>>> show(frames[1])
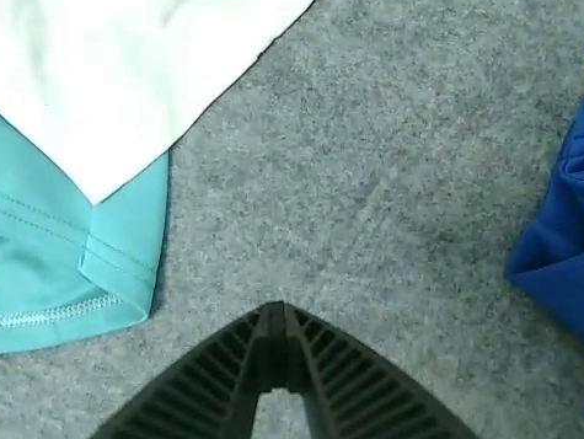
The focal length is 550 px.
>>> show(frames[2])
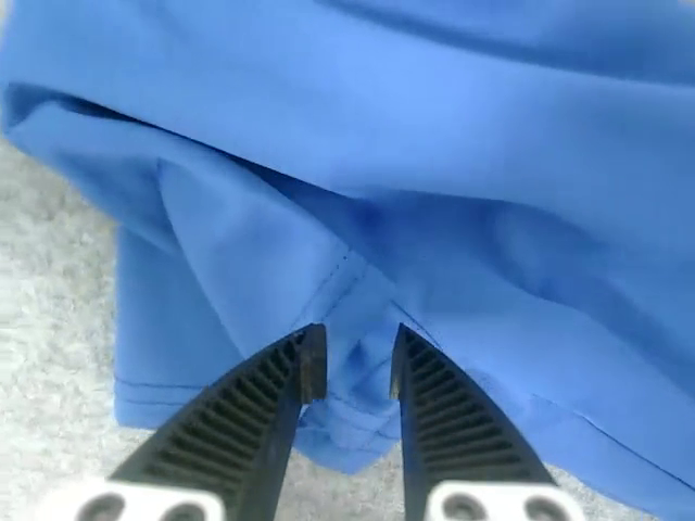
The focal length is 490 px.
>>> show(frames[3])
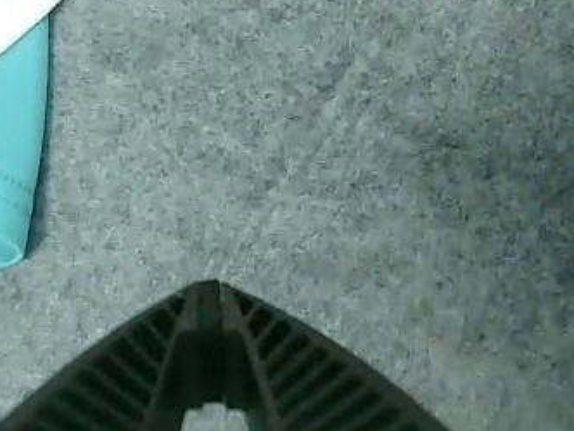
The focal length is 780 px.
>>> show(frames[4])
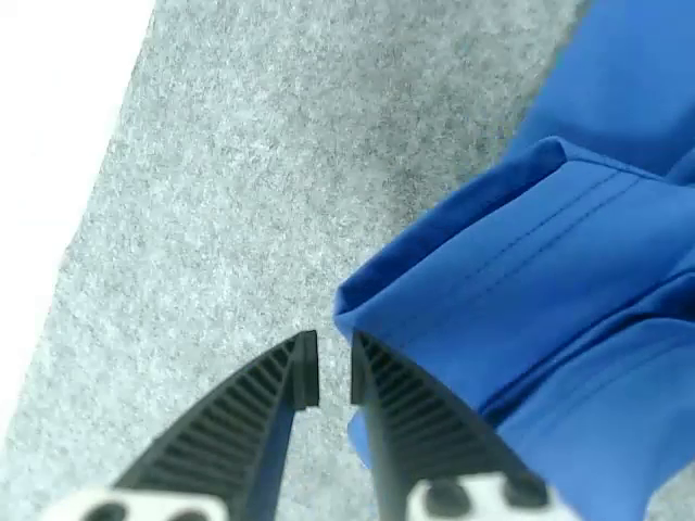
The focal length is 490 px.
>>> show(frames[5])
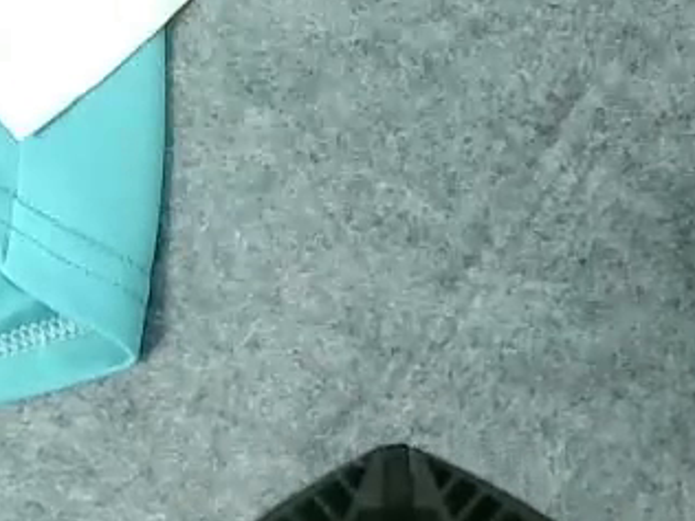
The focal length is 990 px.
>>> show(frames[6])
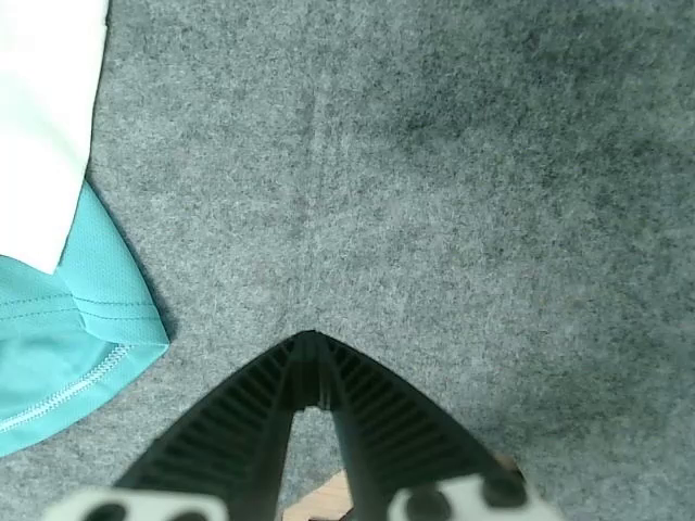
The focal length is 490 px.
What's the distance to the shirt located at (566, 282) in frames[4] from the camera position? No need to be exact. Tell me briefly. Estimated at 7 inches.
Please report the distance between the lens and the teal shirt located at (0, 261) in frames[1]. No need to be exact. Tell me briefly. 10 inches or so.
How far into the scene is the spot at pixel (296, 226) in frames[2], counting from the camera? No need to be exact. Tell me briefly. It's about 5 inches away.
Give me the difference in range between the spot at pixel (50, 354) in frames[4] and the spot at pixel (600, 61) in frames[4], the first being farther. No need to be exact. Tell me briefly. My estimate is 6 inches.
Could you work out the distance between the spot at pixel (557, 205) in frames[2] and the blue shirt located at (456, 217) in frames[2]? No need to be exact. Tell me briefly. Estimated: 1 inch.
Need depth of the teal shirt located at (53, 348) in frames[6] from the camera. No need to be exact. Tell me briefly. I'd estimate 9 inches.
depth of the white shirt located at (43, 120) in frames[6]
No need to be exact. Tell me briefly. I'd say 7 inches.
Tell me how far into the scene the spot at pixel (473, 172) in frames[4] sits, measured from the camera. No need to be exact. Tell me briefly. Around 8 inches.
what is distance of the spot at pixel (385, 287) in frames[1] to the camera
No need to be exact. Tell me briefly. The camera is 10 inches from the spot at pixel (385, 287) in frames[1].
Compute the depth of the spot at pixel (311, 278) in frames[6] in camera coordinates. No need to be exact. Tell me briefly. Close to 9 inches.
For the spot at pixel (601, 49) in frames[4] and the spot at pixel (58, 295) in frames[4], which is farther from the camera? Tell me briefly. That would be the spot at pixel (58, 295) in frames[4].
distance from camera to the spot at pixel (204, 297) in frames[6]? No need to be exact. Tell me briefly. It's 9 inches away.
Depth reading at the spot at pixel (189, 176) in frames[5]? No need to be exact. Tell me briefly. The camera is 10 inches from the spot at pixel (189, 176) in frames[5].
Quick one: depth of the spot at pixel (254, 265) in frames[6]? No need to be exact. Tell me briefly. The depth is 8 inches.
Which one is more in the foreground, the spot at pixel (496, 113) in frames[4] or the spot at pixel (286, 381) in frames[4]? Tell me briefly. The spot at pixel (286, 381) in frames[4] is nearer.
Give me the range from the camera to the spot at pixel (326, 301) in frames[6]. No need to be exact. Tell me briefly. 9 inches from the camera.
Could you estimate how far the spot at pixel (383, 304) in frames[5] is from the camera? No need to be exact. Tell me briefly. 10 inches or so.
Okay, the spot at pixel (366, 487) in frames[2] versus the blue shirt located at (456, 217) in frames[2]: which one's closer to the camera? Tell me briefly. Looks like the blue shirt located at (456, 217) in frames[2].
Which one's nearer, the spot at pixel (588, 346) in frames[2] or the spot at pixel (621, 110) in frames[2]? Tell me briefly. The spot at pixel (621, 110) in frames[2] sits closer.
